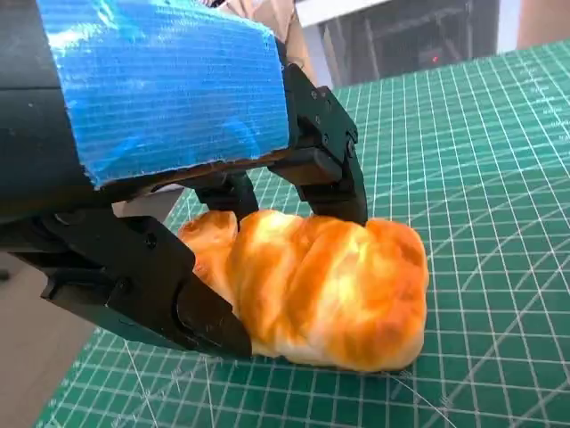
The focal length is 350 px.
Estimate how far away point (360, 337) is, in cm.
11.5
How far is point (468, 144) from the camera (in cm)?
20.9
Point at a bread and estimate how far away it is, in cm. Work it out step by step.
Location: (323, 290)
Endpoints: (295, 361), (306, 218)
Size in pixels = sqrt((306 - 295)**2 + (361 - 218)**2) = 143 px
True size ~ 5.2 cm
Distance = focal length * true size / size in pixels = 350 * 5.2 / 143 = 12.7 cm
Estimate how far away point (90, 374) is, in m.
0.176
